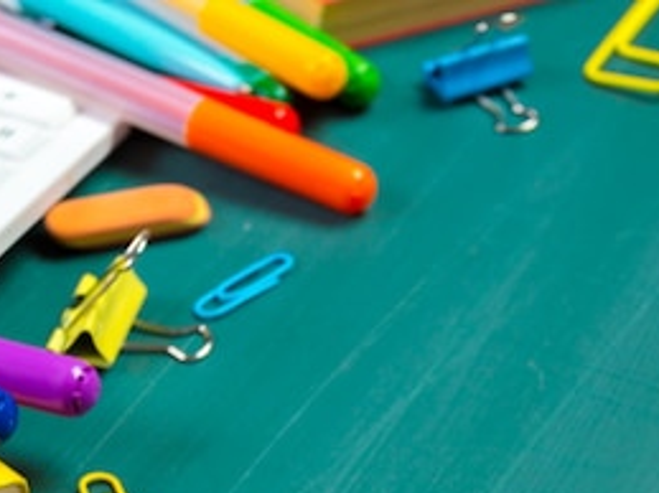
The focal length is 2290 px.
How far would I have to move to get from the blue binder clip at (487,74) to the orange eraser at (128,214) in a straight line? Tell me briefly. Roughly 9.3 cm.
From where this photo was taken, how far away is the blue binder clip at (487,74)? Tell me briefly. Looks like 51.1 cm.
The orange eraser is how far from the camera? Tell me briefly. Somewhere near 46.5 cm.
Point (329,125) from point (477,461), distance? Tell me briefly. Roughly 11.1 cm.
Say the depth of point (464,217). Tell me briefly. 48.2 cm.
Identify the one closer to the camera: point (329,125) or point (166,453). Tell me briefly. Should be point (166,453).
